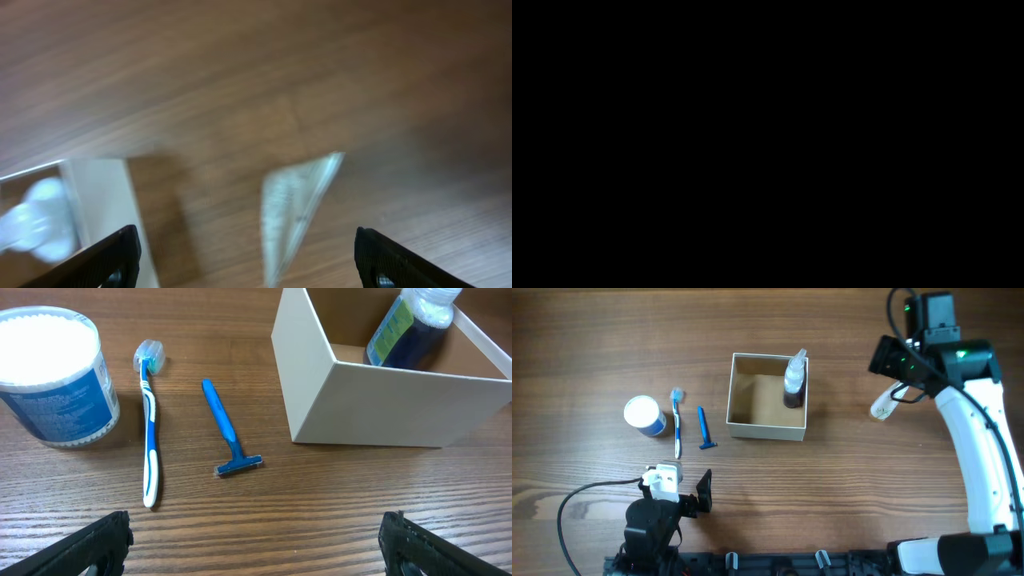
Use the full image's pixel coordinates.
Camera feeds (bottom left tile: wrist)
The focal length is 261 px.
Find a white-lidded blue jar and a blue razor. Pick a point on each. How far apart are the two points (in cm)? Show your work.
White-lidded blue jar: pixel (51, 372), depth ≈ 16.8 cm
Blue razor: pixel (226, 433), depth ≈ 23.8 cm
Offset in the image plane ≈ 11.4 cm
Depth offset = 23.8 - 16.8 = 7.0 cm
Straight-line distance = √(offset in the image plane² + depth offset²) = √(11.4² + 7.0²) = 13.4 cm
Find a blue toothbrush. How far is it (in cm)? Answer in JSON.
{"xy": [149, 428], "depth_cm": 23.4}
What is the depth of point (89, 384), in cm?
18.9
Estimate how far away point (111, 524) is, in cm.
8.3
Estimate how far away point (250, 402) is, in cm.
28.8
